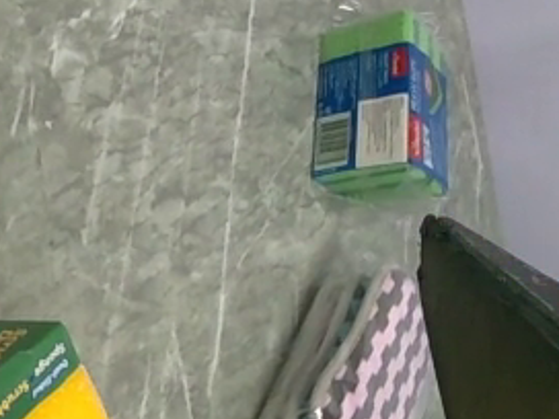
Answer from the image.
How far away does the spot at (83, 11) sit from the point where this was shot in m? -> ~0.399 m
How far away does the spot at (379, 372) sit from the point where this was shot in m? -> ~0.489 m
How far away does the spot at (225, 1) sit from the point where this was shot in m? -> ~0.503 m
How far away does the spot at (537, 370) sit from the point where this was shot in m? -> ~0.097 m
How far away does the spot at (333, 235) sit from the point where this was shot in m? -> ~0.577 m
